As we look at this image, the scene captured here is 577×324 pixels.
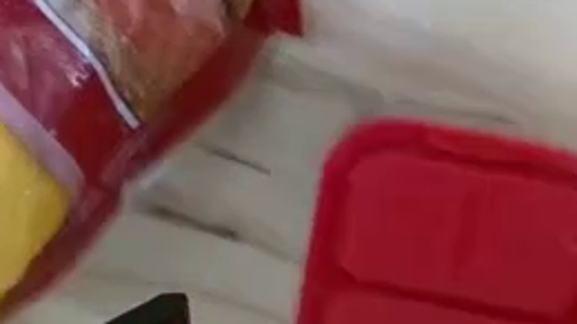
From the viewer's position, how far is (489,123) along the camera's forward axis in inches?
7.28

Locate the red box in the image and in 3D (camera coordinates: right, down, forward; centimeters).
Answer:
(442, 320), at (2.4, 2.5, 11.1)

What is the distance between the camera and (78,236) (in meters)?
0.143

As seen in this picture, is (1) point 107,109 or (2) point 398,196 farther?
(1) point 107,109

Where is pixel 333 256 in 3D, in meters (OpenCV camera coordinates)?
(0.007, 0.015, 0.114)

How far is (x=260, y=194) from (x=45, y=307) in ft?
0.236

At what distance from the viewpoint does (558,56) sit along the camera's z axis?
0.590 ft

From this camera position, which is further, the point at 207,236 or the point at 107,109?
the point at 207,236

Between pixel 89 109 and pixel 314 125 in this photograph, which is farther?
pixel 314 125

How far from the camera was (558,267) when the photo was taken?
0.352ft

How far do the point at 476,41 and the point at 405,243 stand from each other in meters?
0.089

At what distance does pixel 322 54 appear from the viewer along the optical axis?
189 mm

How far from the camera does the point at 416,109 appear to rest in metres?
0.187

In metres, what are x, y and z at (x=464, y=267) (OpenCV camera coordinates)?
(0.028, 0.016, 0.109)

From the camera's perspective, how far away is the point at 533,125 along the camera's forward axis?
7.21 inches

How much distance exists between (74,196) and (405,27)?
0.306 feet

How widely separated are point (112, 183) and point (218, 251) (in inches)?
2.37

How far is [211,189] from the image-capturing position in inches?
7.84
